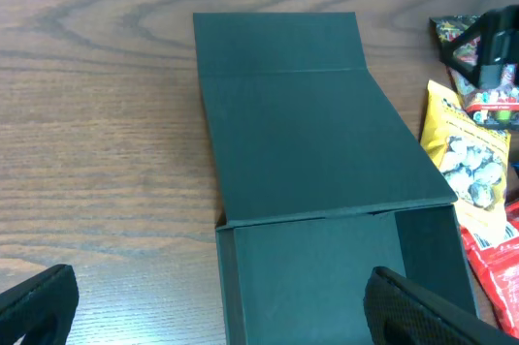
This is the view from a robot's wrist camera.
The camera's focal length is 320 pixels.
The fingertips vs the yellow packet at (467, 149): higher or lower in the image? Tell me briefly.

In the image, the fingertips appear lower than the yellow packet at (467, 149).

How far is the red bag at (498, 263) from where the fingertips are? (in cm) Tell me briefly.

About 37.1 cm.

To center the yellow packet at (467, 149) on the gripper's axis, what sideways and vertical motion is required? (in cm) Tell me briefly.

It's 26.4 cm right and 5.4 cm down.

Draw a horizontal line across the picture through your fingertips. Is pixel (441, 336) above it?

No.

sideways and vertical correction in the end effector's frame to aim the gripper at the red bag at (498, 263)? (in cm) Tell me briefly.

The gripper should go 28.8 cm right and 15.4 cm down.

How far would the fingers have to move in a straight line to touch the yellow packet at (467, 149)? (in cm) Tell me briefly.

About 36.0 cm.

